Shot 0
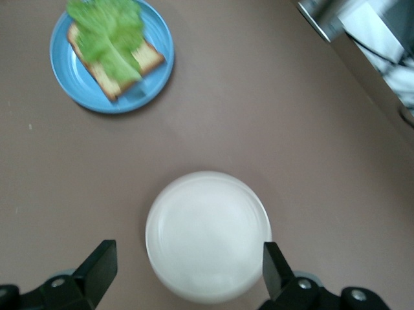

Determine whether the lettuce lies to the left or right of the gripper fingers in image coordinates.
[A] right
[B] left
[B]
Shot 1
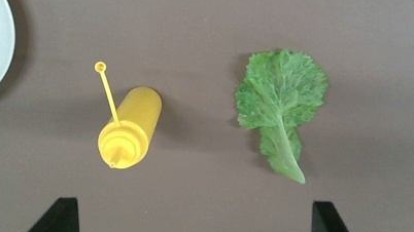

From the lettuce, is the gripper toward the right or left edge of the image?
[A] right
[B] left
[B]
